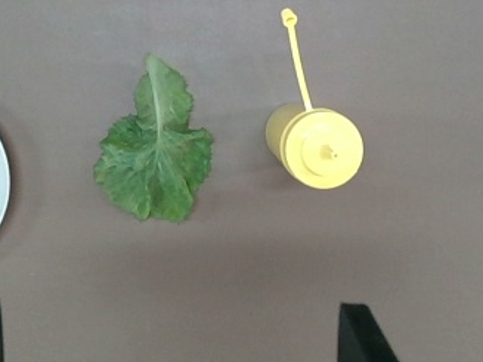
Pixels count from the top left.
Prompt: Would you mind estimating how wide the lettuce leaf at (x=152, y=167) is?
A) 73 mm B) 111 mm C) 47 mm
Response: B)

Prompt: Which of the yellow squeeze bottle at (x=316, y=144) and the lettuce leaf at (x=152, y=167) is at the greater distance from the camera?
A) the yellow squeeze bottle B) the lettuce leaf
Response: B)

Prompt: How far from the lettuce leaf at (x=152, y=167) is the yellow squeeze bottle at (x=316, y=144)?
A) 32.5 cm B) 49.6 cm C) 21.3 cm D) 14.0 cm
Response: C)

